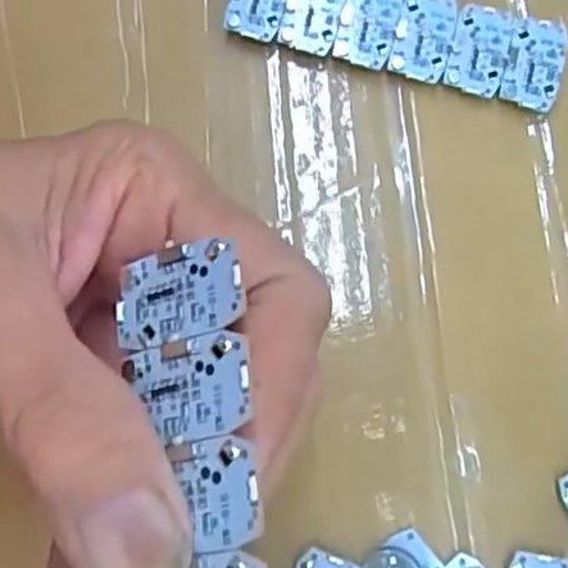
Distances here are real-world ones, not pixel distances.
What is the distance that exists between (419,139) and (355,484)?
0.347 ft

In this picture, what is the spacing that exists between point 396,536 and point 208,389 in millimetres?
101

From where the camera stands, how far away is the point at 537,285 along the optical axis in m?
0.230

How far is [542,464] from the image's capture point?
0.219m

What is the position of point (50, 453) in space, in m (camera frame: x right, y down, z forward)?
(-0.036, 0.026, 0.120)

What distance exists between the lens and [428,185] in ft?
0.764

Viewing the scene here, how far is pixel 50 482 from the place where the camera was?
0.121m

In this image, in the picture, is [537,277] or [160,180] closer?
[160,180]

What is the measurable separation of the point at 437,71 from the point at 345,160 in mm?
41

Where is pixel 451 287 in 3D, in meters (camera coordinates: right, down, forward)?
(0.051, 0.001, 0.229)

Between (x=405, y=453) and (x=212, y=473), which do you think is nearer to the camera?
(x=212, y=473)

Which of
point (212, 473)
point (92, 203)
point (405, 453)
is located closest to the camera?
point (212, 473)

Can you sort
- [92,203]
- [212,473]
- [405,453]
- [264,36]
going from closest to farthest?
1. [212,473]
2. [92,203]
3. [405,453]
4. [264,36]

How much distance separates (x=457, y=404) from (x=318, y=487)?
47mm

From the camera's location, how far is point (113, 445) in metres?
0.124

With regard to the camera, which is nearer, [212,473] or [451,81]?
[212,473]

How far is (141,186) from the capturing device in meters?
0.155

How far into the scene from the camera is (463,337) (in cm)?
22.6

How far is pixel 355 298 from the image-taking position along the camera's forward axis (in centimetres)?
22.7

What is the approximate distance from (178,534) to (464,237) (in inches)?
5.51

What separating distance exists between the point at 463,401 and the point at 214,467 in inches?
4.42

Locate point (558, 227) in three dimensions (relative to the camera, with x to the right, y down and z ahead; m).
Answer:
(0.085, -0.017, 0.232)

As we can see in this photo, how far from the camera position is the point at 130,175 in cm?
15.5
